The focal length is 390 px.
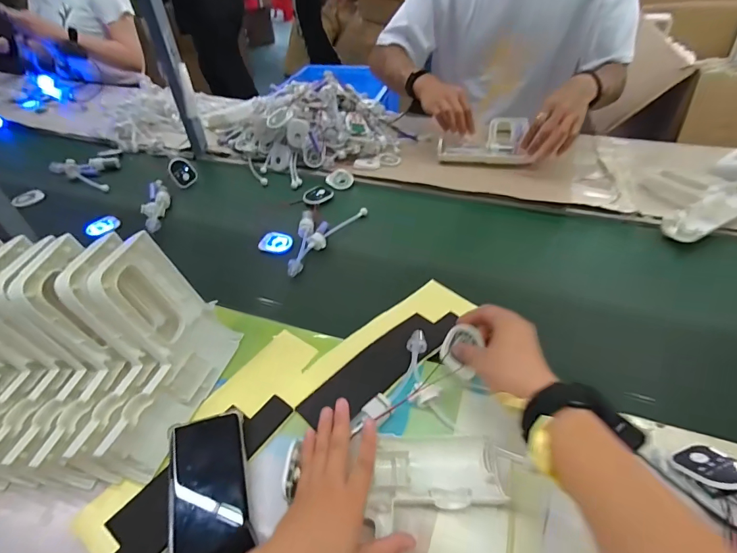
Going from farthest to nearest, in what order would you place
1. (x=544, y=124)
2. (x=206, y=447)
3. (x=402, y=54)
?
(x=402, y=54), (x=544, y=124), (x=206, y=447)

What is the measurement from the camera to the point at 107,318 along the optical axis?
40.0 centimetres

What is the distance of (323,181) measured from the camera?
0.846m

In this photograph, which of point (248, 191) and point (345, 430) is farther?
point (248, 191)

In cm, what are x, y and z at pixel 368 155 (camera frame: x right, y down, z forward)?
(-0.2, -27.3, 89.9)

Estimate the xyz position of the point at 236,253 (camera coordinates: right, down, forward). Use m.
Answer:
(-0.226, -0.038, 0.662)

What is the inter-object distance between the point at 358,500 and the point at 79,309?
343mm

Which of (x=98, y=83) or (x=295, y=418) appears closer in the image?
(x=295, y=418)

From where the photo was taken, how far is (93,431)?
1.243 ft

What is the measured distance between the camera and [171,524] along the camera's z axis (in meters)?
0.352

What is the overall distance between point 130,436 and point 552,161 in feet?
2.933

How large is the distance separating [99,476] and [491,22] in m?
1.172

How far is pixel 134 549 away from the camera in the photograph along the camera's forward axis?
347 mm

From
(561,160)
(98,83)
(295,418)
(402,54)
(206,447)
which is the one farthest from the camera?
(98,83)

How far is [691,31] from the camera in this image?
157.3 cm

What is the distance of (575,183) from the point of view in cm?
83.4

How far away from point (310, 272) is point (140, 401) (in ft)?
1.089

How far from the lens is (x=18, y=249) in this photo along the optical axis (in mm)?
411

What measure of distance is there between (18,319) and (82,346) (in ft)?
0.207

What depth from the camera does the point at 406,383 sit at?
0.452 metres

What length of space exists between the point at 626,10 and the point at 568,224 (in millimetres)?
582

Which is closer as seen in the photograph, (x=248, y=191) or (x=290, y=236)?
(x=290, y=236)

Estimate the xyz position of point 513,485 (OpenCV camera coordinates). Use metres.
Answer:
(0.145, 0.210, 0.383)
